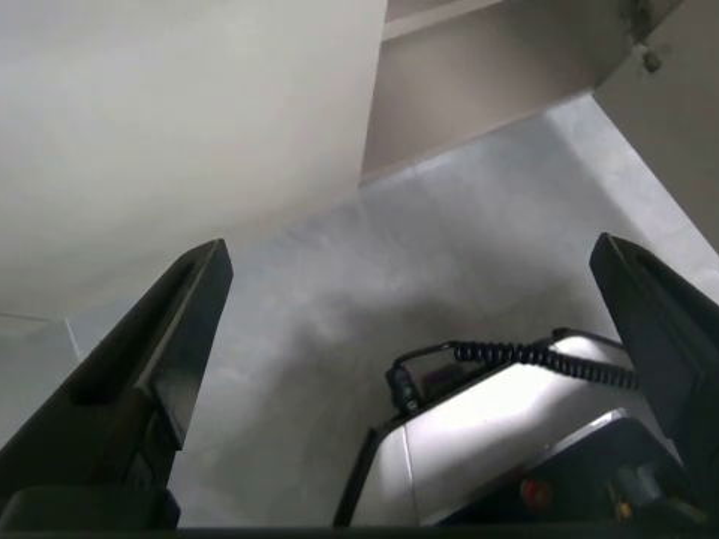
Query: How far is the spot at pixel (460, 496) from me, looking through this camera? Roughly is fine.
Result: 0.47 meters.
Query: Estimate the distance that separates the spot at pixel (460, 496) and the spot at pixel (656, 443). Roughly is fine.
Result: 0.20 meters.
Query: Order the spot at pixel (62, 318) and the spot at pixel (656, 443) by distance to the camera: which is closest?
Result: The spot at pixel (656, 443).
Query: Work out how much farther the spot at pixel (466, 387) lies from the camera than the spot at pixel (152, 63) does. Roughly is fine.
Result: 0.23 meters.
Query: Estimate the camera's range to the spot at pixel (273, 261). Roughly is fine.
Result: 0.70 meters.
